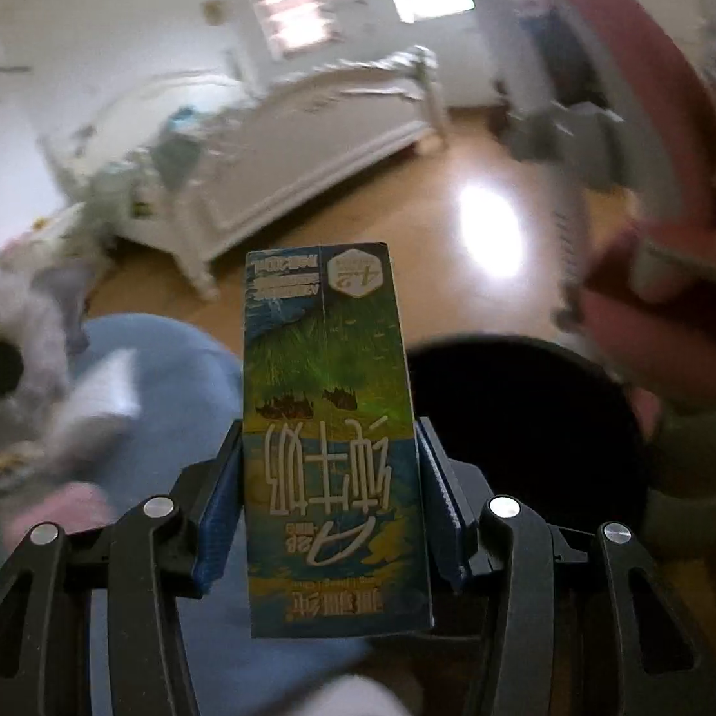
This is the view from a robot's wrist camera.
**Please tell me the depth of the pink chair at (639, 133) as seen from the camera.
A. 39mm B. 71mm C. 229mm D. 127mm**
C.

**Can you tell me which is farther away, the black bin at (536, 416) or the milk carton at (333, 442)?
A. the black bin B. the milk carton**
A.

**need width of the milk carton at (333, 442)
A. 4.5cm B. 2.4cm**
A.

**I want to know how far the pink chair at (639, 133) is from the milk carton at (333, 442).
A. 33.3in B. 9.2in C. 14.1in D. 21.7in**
C.

